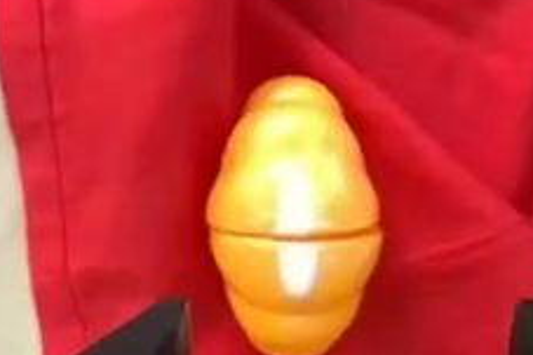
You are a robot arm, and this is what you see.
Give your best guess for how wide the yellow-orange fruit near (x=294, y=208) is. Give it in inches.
My estimate is 1.6 in.

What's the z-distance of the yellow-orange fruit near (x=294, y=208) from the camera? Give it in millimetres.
It's 178 mm away.

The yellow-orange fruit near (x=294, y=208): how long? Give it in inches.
It measures roughly 2.5 in.

